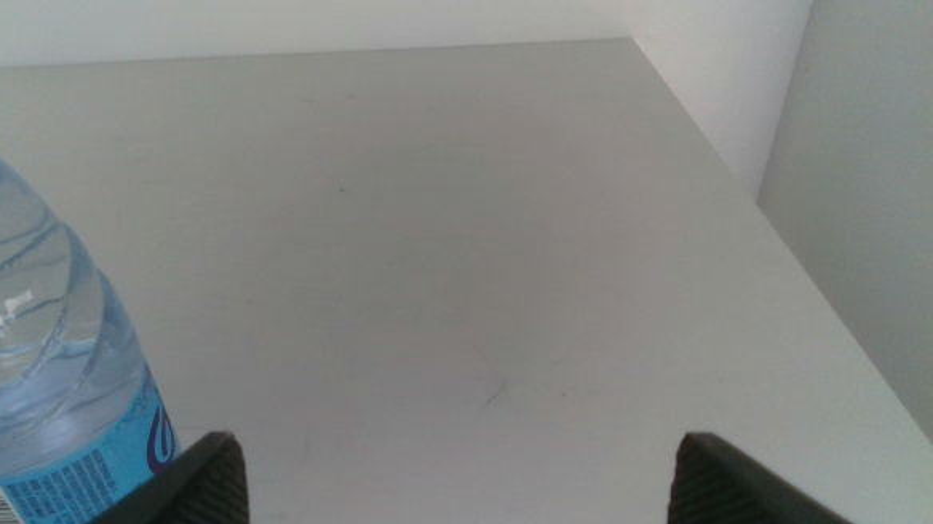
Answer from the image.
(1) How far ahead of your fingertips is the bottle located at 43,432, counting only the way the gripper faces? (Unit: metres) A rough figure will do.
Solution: ~0.06 metres
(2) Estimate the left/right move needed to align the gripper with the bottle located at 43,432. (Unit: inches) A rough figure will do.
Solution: left: 4 inches
